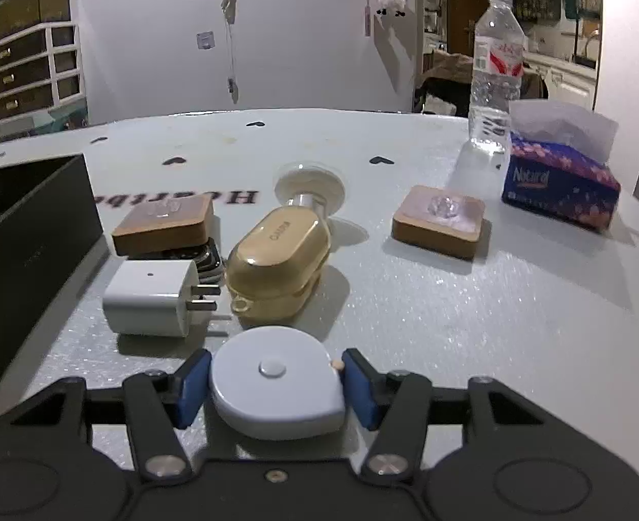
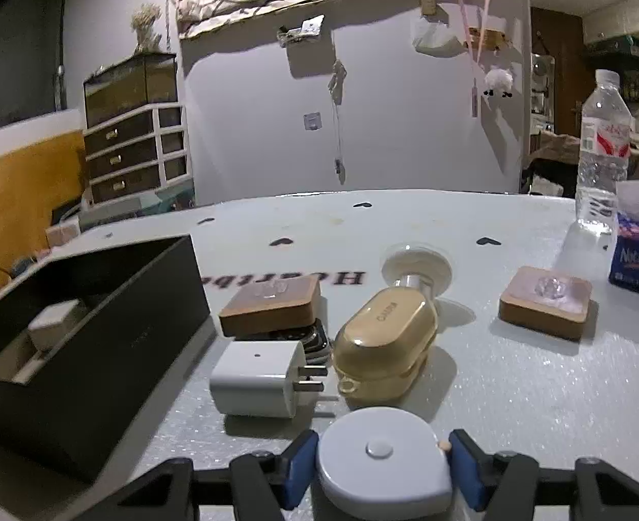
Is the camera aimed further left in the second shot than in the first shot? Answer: yes
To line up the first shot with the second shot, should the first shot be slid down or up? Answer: down
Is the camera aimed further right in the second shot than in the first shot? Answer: no
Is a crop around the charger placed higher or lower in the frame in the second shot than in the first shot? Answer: lower
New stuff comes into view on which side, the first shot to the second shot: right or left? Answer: left
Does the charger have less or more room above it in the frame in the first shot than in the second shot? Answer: less
